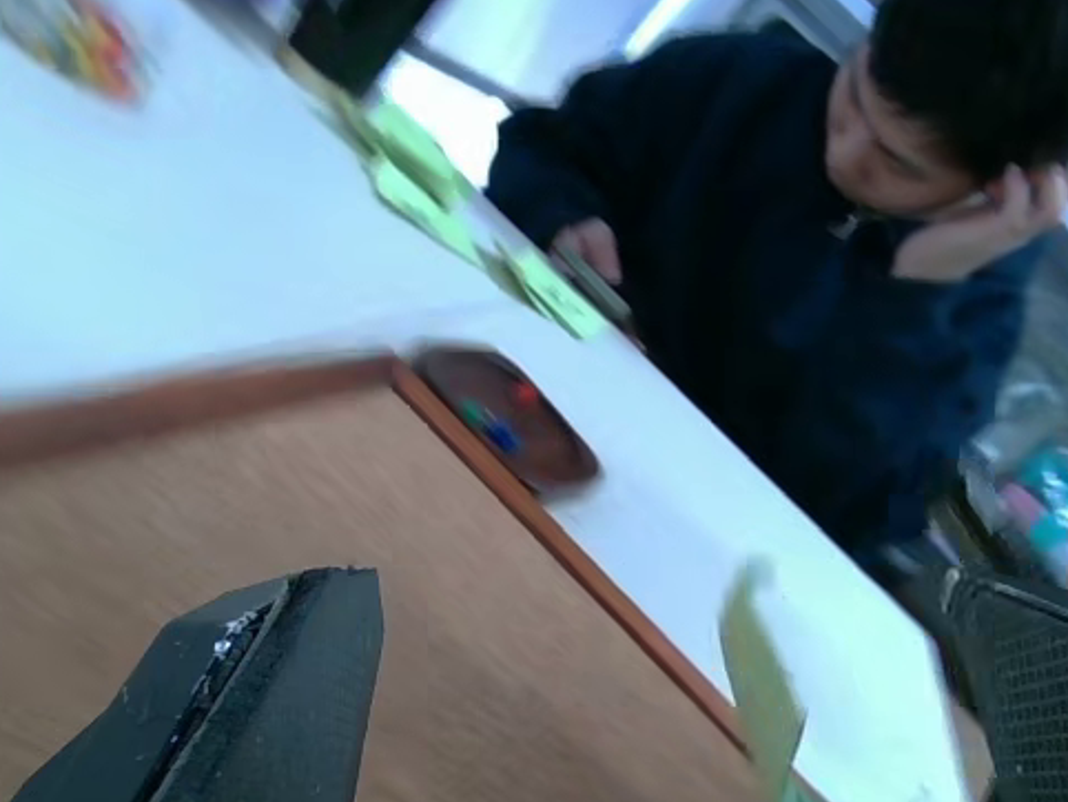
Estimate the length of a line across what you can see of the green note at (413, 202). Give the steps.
True span ≈ 8.7 cm
Endpoints: (369, 166), (480, 257)
Span in the image = √((480 - 369)² + (257 - 166)²) = 144 px
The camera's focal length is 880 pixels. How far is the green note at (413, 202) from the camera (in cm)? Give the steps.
Depth = focal length · true span / span in the image = 880 · 8.7 / 144 = 53.2 cm
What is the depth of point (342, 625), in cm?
9.1
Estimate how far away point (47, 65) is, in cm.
33.1
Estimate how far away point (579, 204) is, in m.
0.833
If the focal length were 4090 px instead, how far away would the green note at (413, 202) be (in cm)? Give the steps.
Depth = focal length · true span / span in the image = 4090 · 8.7 / 144 = 247.1 cm
